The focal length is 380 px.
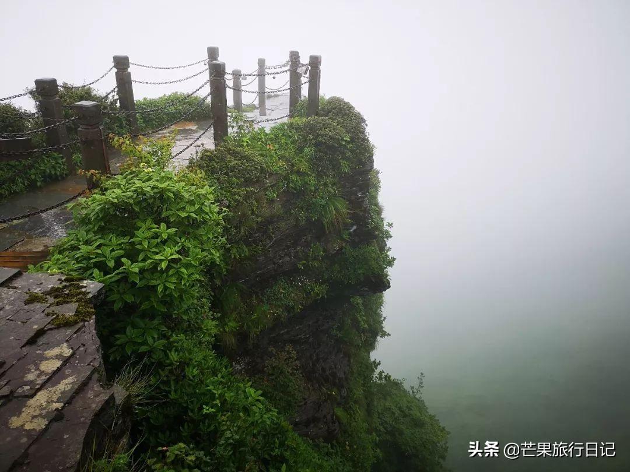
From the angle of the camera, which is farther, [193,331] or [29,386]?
[193,331]

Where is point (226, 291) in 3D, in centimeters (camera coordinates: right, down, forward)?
(-156, 97, 670)

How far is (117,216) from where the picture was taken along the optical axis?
13.3 ft

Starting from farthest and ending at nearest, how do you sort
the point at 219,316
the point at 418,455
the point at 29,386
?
the point at 418,455 → the point at 219,316 → the point at 29,386

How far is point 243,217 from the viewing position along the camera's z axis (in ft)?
21.5

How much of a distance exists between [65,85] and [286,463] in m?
8.46

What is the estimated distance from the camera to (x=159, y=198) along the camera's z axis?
4121 millimetres

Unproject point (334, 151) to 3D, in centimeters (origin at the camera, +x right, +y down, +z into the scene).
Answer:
(45, -196, 879)

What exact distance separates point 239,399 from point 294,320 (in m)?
4.28

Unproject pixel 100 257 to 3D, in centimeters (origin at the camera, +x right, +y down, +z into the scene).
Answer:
(-208, 21, 368)

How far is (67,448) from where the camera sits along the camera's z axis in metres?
2.25

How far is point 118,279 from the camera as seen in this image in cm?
382

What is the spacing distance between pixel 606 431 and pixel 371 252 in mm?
25589

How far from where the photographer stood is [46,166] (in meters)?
6.71

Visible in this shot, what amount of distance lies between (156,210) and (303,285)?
4.81 m

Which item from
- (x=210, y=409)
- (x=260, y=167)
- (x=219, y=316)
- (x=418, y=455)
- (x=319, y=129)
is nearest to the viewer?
(x=210, y=409)

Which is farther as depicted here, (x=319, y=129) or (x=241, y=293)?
(x=319, y=129)

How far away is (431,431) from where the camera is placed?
11.9 metres

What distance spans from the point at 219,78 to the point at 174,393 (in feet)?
18.0

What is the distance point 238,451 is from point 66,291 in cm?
222

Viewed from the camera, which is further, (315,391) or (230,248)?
(315,391)

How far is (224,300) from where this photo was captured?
6586 mm

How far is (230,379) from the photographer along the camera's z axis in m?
4.97
